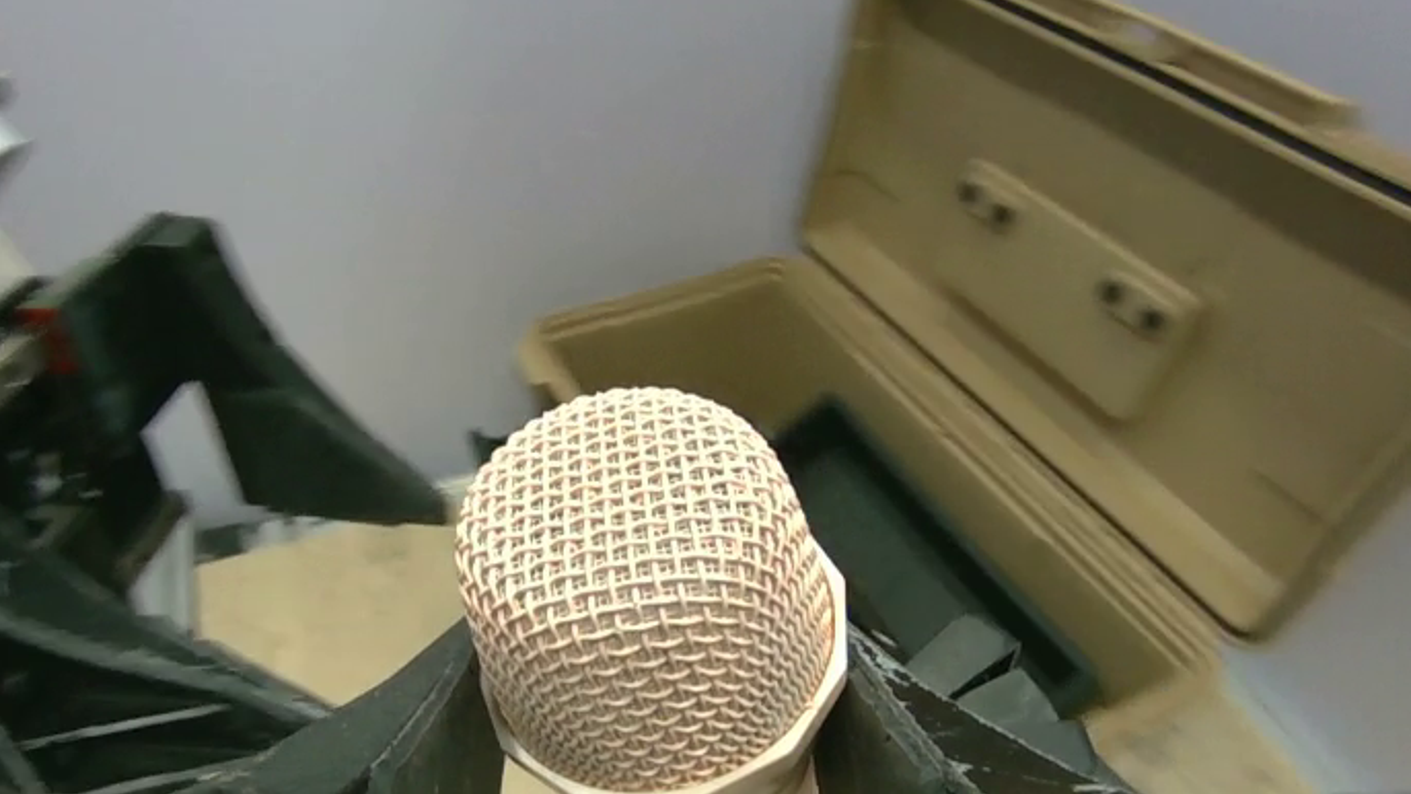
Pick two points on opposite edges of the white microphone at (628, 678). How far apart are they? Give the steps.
Physical span ≈ 4.8 cm
Endpoints: (533, 774), (799, 508)
Apparent span = √((799 - 533)² + (774 - 508)²) = 376 px
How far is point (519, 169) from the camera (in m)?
0.665
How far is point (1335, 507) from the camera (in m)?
0.432
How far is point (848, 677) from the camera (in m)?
0.110
